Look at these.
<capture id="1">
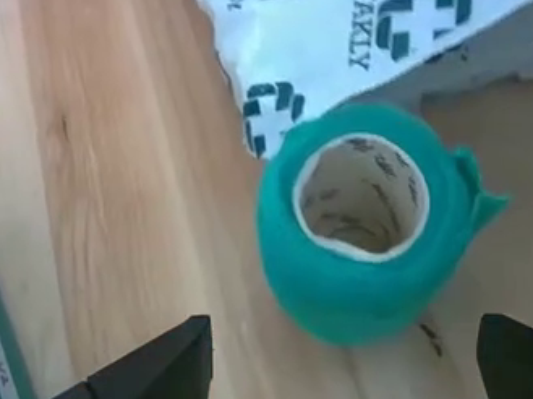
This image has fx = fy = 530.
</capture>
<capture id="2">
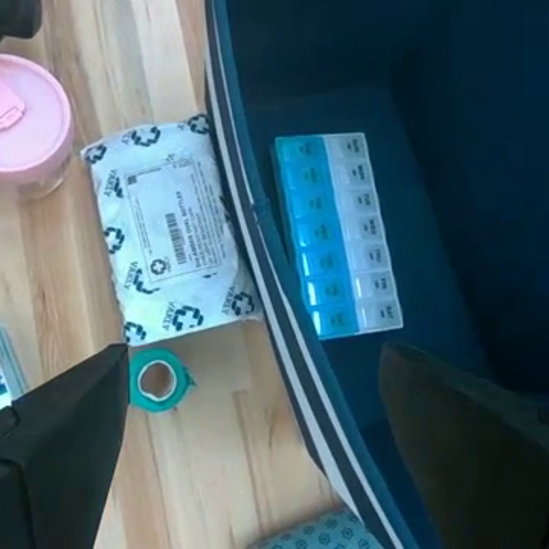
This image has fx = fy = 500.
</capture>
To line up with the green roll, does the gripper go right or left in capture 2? left
